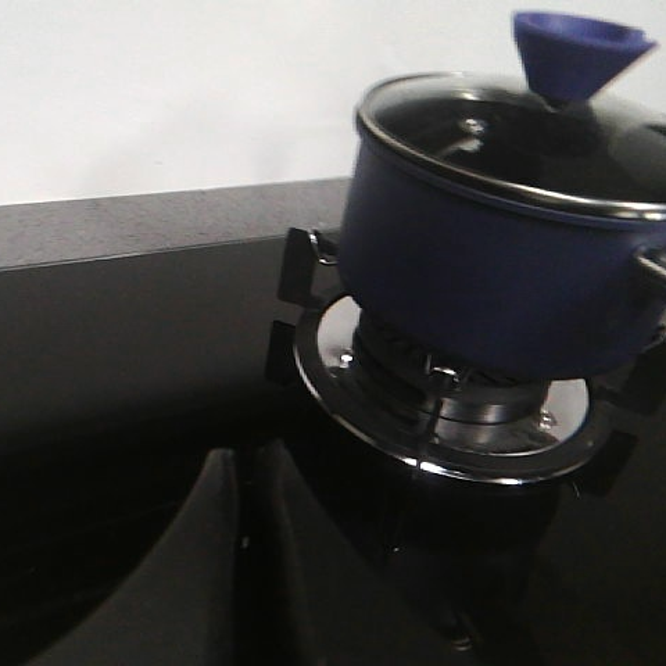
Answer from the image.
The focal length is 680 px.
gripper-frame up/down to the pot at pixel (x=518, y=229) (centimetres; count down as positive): -0.9
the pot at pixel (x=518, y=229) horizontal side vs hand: right
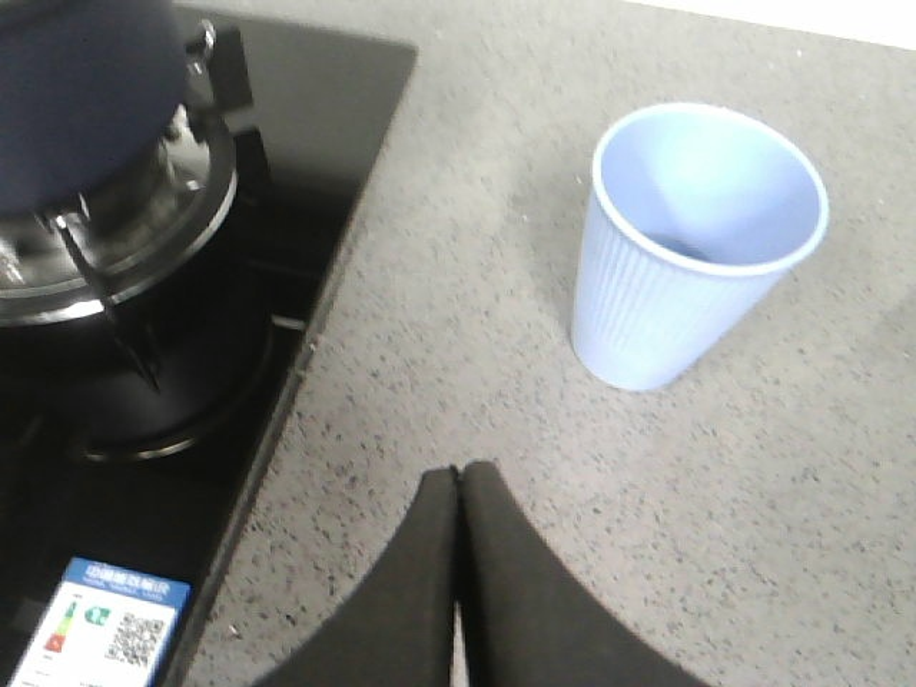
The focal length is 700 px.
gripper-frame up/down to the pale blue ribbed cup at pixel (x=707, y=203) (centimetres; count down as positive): -1.6
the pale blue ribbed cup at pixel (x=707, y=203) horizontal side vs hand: right
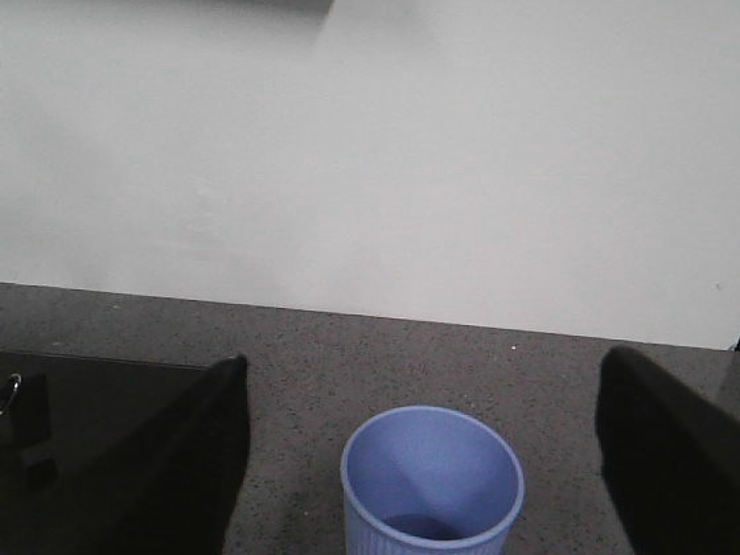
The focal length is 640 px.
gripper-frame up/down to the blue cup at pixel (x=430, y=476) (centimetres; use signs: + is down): +16.9
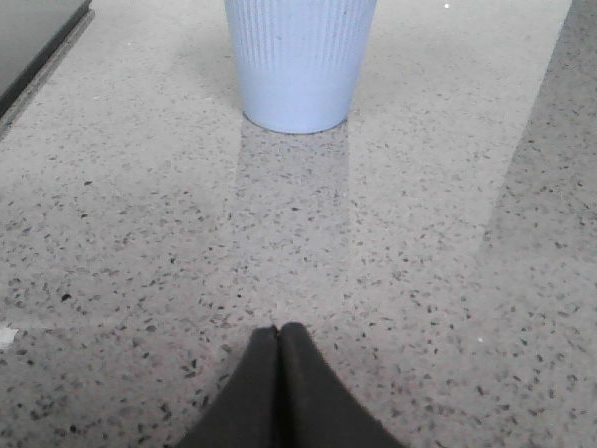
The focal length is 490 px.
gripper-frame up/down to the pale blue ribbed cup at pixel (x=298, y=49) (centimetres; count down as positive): -6.9
